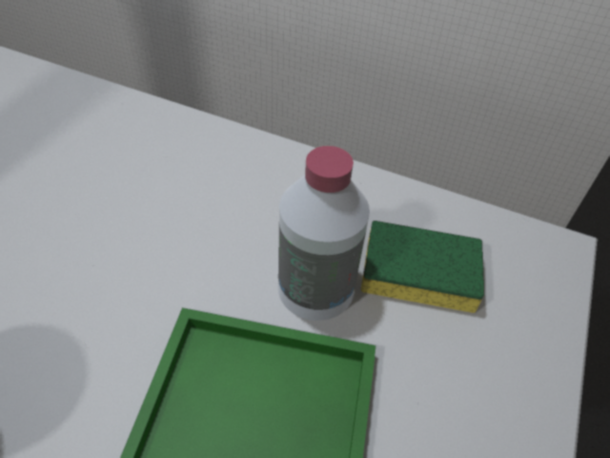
<question>How far from the camera would you say the sponge at (424, 266) is?
(A) 43 cm
(B) 66 cm</question>
<answer>A</answer>
<question>The surface at (414, 2) nearer to the lens than the bottle at (321, 237)?
(A) Yes
(B) No</question>
<answer>B</answer>
<question>Quick one: the surface at (214, 305) nearer the lens than the surface at (590, 373)?
(A) No
(B) Yes</question>
<answer>B</answer>
<question>Measured from the camera, is the surface at (232, 339) farther than the surface at (579, 17)?
(A) No
(B) Yes</question>
<answer>A</answer>
<question>Tell me the distance from the viewpoint to the surface at (397, 398).
(A) 38 cm
(B) 183 cm
(C) 83 cm</question>
<answer>A</answer>
<question>I want to know how far the surface at (484, 74) is from the bottle at (321, 237).
(A) 6 cm
(B) 20 cm
(C) 36 cm
(D) 11 cm</question>
<answer>C</answer>
